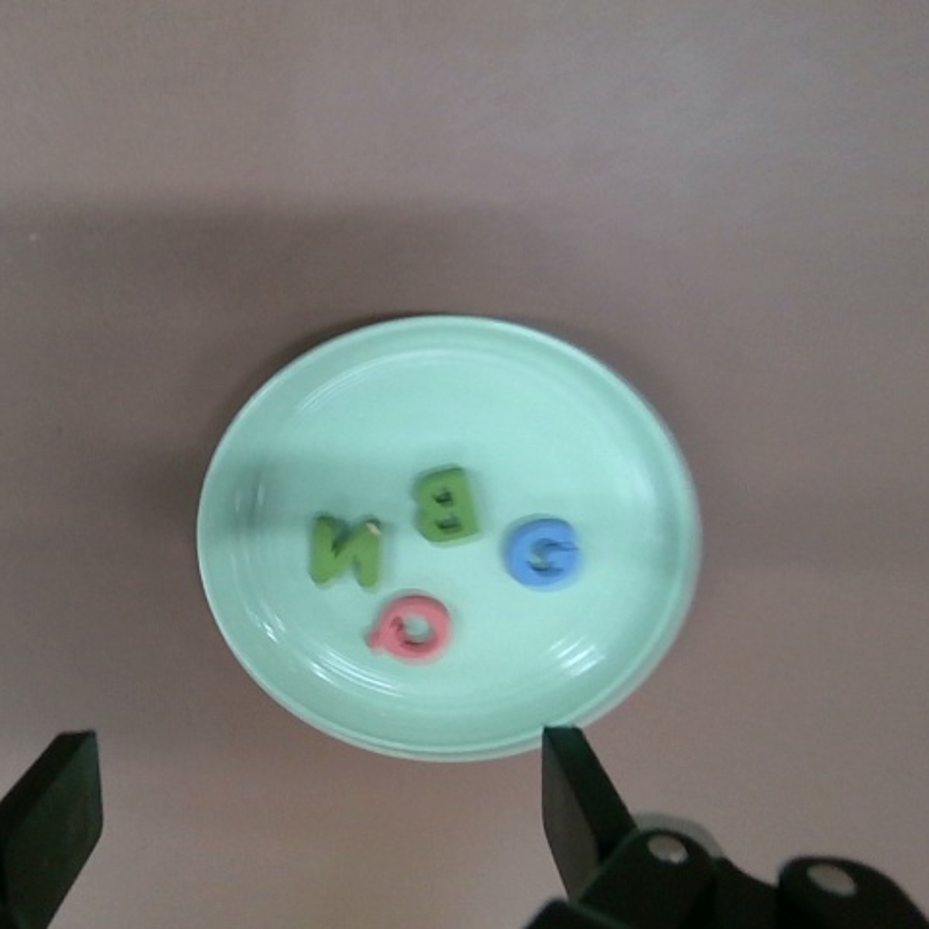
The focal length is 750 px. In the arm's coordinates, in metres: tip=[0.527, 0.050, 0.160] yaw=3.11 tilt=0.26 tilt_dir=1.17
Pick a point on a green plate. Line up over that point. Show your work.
Green plate: at (397, 401)
Spot straight below the gripper: (376, 477)
Error right in the image: about 0.009 m
Error up in the image: about 0.033 m
Image right, in the arm's axes = (cos(yaw), sin(yaw)) = (cos(3.11), sin(3.11)) = (-1.000, 0.032)
Image up, in the arm's axes = (-sin(yaw), cos(yaw)) = (-0.032, -1.000)
Move = error right * image right + error up * image up = 0.009 * (-1.000, 0.032) + 0.033 * (-0.032, -1.000) = (-0.010, -0.033) m
Target = tip + move = (0.527, 0.050) + (-0.010, -0.033) = (0.517, 0.017) m
Distance to move = sqrt((-0.010)^2 + (-0.033)^2) = 0.034 m
Lined up to begin with (within 0.02 m)? 0.034 >= 0.02, so no
